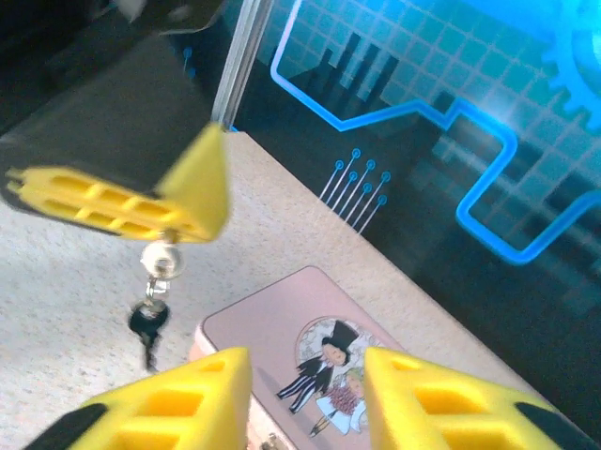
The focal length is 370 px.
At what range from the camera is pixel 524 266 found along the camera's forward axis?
21.62 inches

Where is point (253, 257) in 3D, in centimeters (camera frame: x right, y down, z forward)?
(-7.2, 4.2, 54.4)

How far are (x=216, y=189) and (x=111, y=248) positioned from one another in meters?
0.385

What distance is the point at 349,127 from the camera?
0.685 meters

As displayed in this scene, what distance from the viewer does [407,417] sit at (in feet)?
0.202

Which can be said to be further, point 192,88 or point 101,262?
point 101,262

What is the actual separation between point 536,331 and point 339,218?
379mm

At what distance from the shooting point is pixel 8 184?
0.105 m

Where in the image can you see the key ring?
(160, 258)

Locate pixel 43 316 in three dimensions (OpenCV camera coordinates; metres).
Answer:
(-0.253, 0.086, 0.356)

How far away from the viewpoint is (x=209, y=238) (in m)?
0.133

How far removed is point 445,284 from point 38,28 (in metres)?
0.639

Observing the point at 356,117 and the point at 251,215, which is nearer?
the point at 251,215

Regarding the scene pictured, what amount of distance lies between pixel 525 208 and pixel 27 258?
2.107ft

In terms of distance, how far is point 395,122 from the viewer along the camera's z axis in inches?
24.73

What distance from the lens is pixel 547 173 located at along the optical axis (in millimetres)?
507

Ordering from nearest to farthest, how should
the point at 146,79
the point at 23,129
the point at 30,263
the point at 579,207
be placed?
the point at 23,129 < the point at 146,79 < the point at 30,263 < the point at 579,207

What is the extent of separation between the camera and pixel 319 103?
71.5cm
